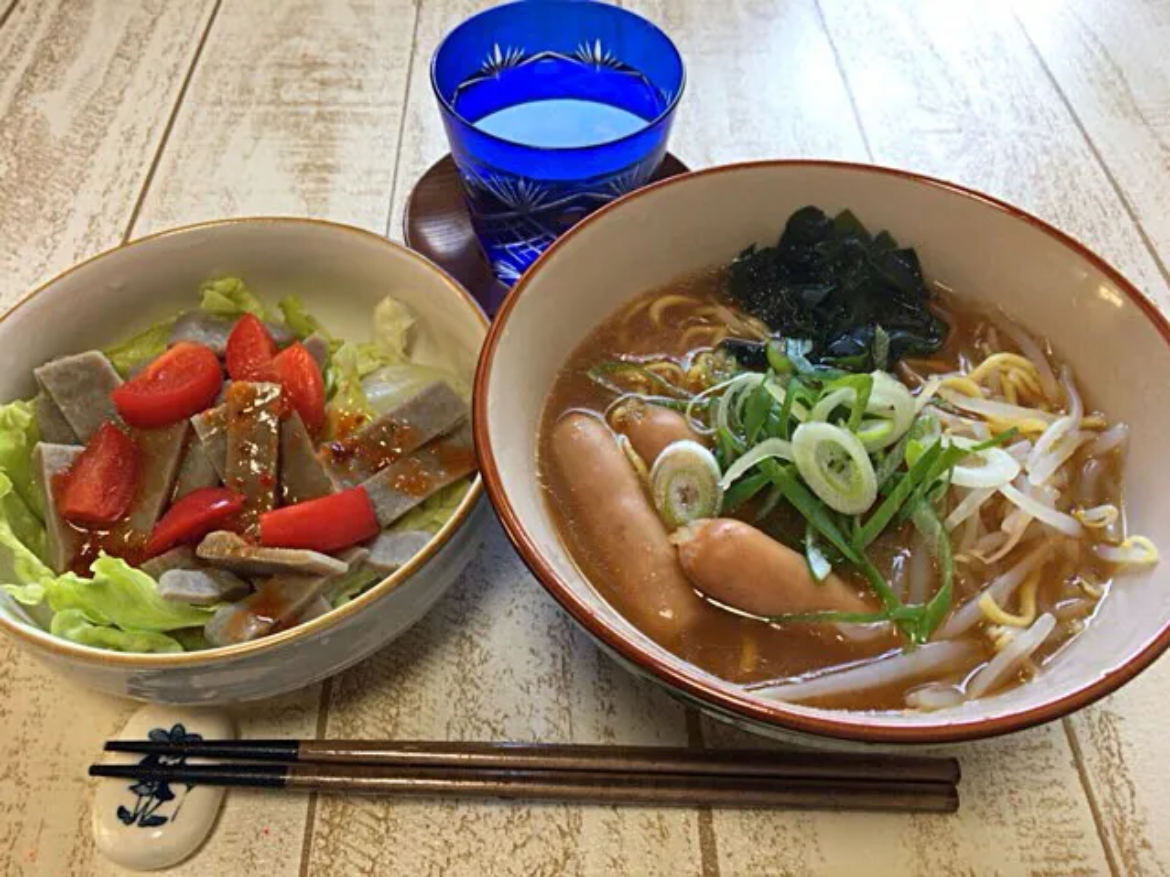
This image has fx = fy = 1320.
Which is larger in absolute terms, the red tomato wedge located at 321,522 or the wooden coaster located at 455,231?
the wooden coaster

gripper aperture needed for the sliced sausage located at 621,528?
2.1 cm

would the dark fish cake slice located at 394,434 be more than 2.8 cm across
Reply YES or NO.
NO

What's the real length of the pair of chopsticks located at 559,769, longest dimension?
22.1 cm

